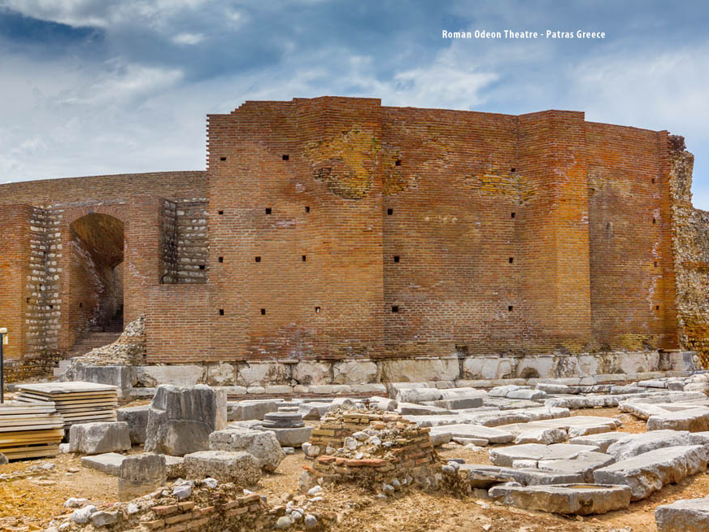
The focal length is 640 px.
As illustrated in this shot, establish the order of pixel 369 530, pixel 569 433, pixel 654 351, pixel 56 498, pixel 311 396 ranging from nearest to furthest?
pixel 369 530 < pixel 56 498 < pixel 569 433 < pixel 311 396 < pixel 654 351

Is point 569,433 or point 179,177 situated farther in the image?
point 179,177

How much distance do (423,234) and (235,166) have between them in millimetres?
5040

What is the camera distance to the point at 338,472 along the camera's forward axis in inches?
265

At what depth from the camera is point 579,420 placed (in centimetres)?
1124

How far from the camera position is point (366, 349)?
1518cm

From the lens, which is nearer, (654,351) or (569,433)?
(569,433)

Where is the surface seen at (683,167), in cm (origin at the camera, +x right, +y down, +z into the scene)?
(968, -288, 1895)

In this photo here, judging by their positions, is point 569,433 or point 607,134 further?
point 607,134

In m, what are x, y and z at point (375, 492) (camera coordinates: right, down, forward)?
(0.21, 2.33, 6.58)

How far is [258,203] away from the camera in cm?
1582

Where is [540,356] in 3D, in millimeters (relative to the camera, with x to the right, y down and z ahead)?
(4717, 2302, 16303)

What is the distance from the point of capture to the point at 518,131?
17.2m

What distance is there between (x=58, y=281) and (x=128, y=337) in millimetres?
4865

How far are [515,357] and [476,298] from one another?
1.79 meters

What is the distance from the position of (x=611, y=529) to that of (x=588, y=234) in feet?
40.2

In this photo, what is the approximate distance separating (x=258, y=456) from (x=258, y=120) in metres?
9.99

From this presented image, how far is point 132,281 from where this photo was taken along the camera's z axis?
1728cm

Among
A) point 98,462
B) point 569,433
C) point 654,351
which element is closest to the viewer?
point 98,462

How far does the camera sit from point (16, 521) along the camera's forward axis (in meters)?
5.86

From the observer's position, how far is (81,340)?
62.8ft

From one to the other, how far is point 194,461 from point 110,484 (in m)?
1.35

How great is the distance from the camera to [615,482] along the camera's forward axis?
6746mm
